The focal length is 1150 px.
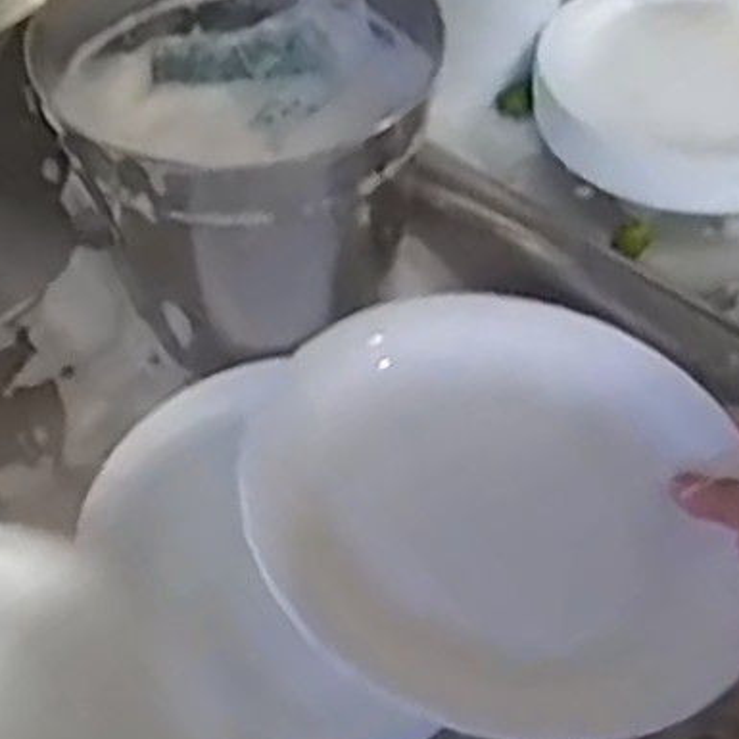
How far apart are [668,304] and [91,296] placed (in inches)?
13.81

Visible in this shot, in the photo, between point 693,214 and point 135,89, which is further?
point 693,214

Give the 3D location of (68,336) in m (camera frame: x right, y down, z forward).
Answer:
(-0.189, -0.021, 0.713)

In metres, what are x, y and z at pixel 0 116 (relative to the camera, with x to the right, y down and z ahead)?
(-0.224, -0.154, 0.690)

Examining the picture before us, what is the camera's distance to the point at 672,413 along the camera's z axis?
0.552 metres

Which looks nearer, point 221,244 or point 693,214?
point 221,244

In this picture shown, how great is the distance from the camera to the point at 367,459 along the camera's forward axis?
0.512 metres

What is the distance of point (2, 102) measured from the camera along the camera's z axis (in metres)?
0.687

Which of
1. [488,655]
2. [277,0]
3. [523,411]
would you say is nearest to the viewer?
[488,655]

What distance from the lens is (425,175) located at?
2.375 feet

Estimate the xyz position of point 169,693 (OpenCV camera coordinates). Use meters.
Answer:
(-0.090, 0.147, 0.513)

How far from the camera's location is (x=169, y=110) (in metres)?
0.626

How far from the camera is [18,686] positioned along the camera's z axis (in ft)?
1.584

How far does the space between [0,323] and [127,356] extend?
3.82 inches

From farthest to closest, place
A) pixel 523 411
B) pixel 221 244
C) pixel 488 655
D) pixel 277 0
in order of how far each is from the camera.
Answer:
pixel 277 0 → pixel 221 244 → pixel 523 411 → pixel 488 655

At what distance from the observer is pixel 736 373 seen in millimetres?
638

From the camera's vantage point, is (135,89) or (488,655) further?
(135,89)

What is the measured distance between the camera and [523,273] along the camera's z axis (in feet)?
2.341

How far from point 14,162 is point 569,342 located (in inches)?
14.34

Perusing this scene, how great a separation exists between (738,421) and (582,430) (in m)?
0.071

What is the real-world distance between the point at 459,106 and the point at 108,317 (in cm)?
26.9

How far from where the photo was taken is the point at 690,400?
0.553 m

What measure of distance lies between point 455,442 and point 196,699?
16.6cm
